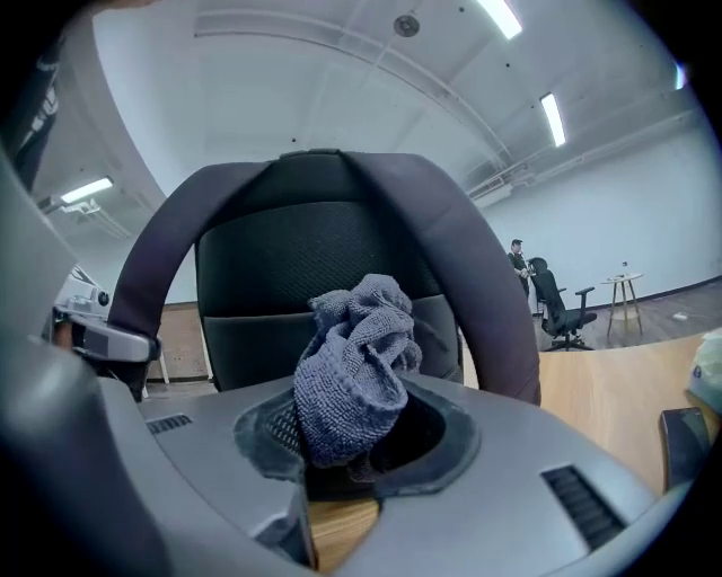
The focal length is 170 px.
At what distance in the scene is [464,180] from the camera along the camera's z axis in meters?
3.294

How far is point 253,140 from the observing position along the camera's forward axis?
5.791 ft

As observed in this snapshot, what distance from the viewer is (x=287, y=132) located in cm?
183.5

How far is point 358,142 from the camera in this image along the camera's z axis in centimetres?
225.8

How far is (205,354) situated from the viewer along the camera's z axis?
2184mm

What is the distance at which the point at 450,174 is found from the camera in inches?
122.10

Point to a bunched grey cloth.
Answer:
(352,366)

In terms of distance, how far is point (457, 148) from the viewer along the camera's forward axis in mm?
2400
